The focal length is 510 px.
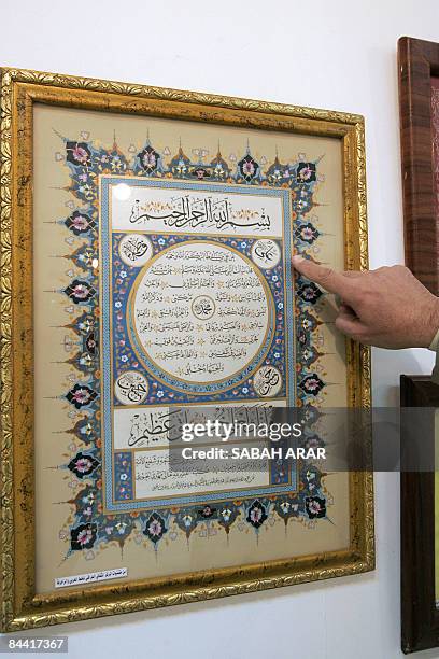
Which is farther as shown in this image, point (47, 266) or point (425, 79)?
point (425, 79)

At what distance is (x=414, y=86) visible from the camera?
83cm

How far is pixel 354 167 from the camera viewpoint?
2.66ft

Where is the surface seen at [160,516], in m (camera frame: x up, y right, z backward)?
(-0.26, -0.08, -0.71)

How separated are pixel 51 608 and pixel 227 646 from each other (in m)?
0.27

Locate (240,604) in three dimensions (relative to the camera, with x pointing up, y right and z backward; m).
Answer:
(-0.41, 0.03, -0.76)

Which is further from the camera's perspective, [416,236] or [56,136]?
[416,236]

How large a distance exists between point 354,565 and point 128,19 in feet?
2.90

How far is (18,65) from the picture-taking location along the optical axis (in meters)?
0.68

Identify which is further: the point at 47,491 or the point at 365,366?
the point at 365,366

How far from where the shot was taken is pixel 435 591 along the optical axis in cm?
82

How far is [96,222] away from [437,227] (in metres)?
0.55

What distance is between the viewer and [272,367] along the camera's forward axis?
30.2 inches

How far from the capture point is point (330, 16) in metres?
0.83

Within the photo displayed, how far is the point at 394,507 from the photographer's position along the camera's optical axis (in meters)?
0.83

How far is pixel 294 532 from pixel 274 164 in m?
0.56

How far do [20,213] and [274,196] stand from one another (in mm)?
366

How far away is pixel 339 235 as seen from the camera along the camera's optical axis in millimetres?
809

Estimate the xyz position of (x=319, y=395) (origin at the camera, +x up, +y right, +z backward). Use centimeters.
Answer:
(-10, 16, -79)

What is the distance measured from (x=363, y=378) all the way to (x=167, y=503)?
0.36 metres

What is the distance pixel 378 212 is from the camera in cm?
84
